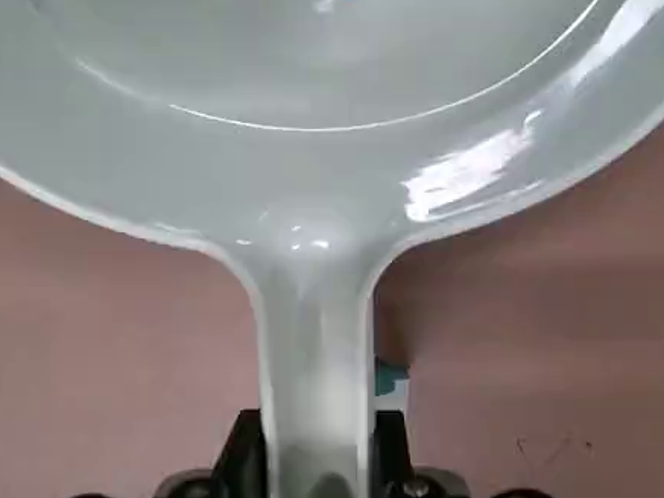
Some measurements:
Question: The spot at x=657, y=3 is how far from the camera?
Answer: It's about 0.158 metres away.

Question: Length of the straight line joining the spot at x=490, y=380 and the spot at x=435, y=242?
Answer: ~0.064 metres

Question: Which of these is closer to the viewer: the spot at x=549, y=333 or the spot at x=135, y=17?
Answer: It looks like the spot at x=135, y=17 is nearer.

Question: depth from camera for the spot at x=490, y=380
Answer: 0.233 metres or so.

